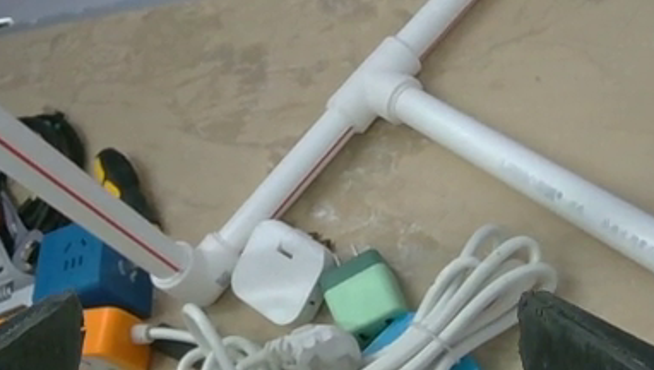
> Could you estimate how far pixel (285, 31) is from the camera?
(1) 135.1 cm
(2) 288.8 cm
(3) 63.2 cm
3
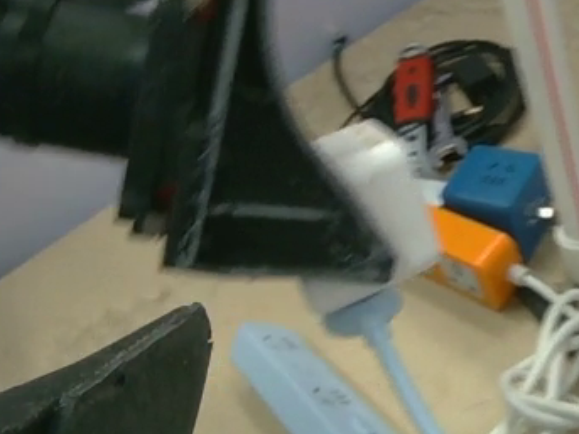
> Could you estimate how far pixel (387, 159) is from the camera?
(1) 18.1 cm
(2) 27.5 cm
2
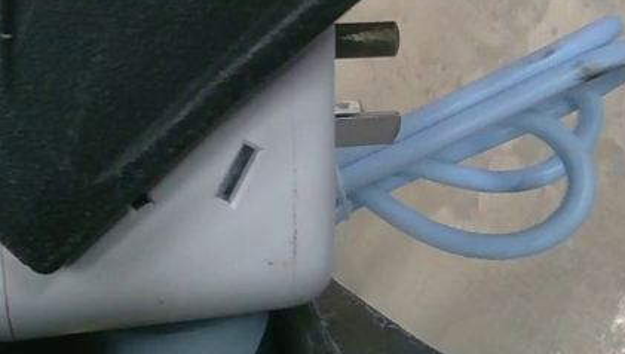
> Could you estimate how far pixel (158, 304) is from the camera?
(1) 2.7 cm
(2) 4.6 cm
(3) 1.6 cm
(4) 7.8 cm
4
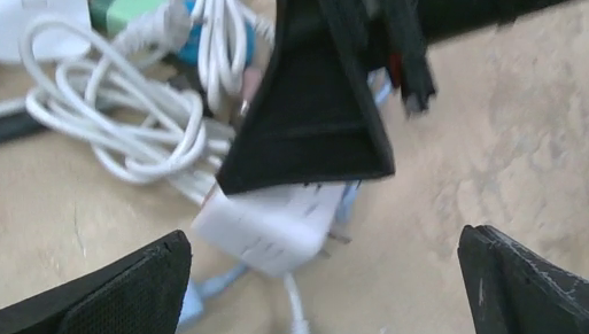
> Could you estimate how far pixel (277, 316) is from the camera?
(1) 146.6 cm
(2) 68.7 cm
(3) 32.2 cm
3
